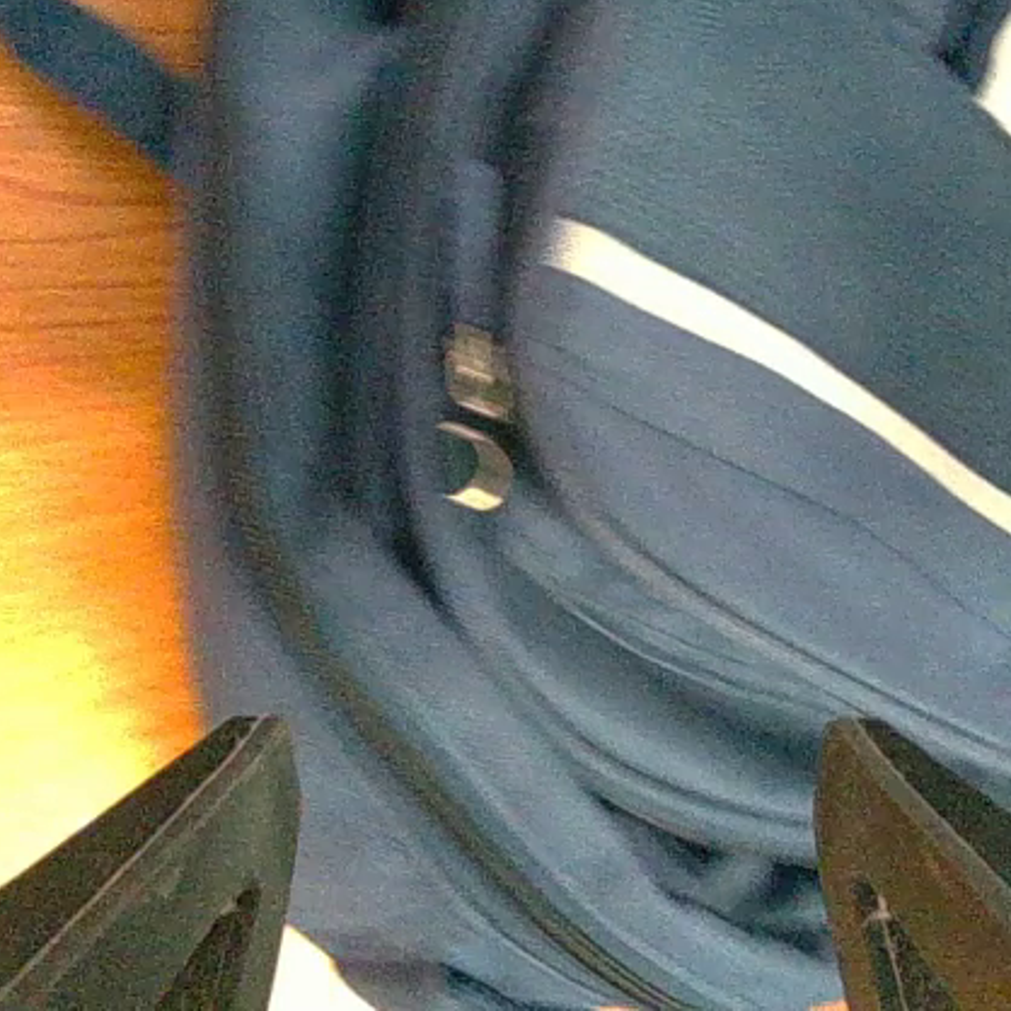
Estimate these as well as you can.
Sweeping across the image from its left edge, which of the bag strap at x=54, y=32 or the metal zip slider at x=477, y=376 would the gripper draw level with first? Return JSON. -> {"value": "the bag strap"}
Panning a tight window horizontally from the metal zip slider at x=477, y=376 toward the bag strap at x=54, y=32: is that a pan to the left or right? Return JSON. -> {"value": "left"}
